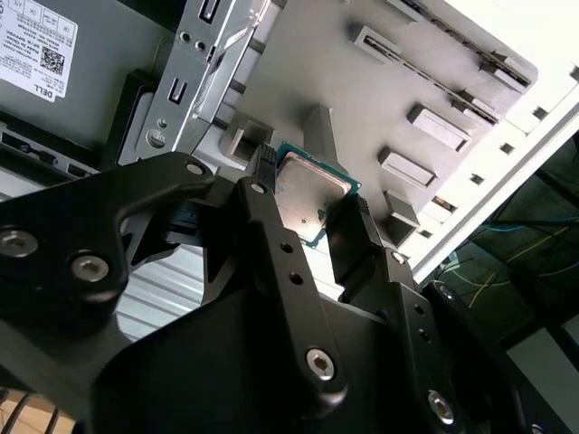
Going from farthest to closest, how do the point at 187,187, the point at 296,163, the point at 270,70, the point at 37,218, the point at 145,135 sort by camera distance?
the point at 270,70, the point at 145,135, the point at 296,163, the point at 187,187, the point at 37,218

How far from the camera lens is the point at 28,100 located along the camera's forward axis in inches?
7.06

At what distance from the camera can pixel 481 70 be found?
0.996 feet

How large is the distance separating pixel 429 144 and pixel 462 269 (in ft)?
4.302

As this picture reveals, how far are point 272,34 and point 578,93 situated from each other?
0.280m

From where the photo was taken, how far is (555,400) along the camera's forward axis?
147.4cm

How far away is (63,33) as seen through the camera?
0.533 feet

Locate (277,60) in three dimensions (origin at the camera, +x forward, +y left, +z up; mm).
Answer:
(309, 10, 135)

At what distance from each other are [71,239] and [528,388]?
4.35 inches

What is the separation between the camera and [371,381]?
7.4 cm

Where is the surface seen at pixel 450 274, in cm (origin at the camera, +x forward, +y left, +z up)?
(149.3, -68.1, -24.8)

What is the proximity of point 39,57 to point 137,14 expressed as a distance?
0.178ft

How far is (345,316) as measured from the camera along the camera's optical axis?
0.088 metres

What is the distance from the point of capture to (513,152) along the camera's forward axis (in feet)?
1.156

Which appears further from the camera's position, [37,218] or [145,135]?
[145,135]

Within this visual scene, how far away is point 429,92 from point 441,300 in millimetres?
260

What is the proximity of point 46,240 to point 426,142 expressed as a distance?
0.337 meters

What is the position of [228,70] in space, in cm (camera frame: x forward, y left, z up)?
(31.1, 5.2, 12.6)

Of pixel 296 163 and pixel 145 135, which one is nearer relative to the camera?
pixel 296 163

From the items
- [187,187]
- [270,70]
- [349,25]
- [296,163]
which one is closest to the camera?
[187,187]

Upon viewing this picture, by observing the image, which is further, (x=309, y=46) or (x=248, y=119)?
(x=248, y=119)

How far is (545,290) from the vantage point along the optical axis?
5.028 feet

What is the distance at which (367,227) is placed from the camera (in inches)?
5.30
